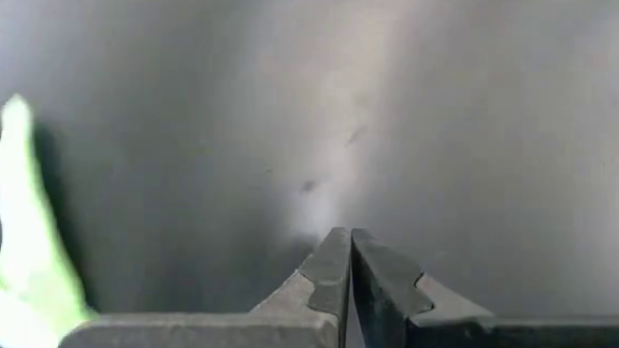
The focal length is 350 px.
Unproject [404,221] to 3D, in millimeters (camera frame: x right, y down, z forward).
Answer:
(42, 21, 152)

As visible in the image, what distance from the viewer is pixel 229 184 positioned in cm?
14.6

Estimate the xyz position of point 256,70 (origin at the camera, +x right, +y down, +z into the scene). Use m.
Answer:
(-0.024, -0.046, 0.157)

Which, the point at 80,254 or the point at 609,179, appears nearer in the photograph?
the point at 80,254

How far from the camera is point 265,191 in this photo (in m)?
0.148

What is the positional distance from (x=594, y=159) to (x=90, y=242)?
0.748ft

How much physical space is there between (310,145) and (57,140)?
0.101 m

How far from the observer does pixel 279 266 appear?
0.468 feet

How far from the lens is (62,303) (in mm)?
119

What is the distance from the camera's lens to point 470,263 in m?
0.156

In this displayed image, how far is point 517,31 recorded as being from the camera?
17.5 cm

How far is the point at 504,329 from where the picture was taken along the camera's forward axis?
1.32 inches

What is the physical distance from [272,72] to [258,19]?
0.086 feet

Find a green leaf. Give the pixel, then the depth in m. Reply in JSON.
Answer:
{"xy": [20, 243], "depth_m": 0.119}

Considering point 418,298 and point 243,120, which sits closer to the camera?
point 418,298

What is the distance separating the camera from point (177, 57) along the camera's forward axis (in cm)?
15.3

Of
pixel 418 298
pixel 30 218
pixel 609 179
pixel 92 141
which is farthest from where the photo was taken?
pixel 609 179

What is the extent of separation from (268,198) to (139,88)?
0.233 feet
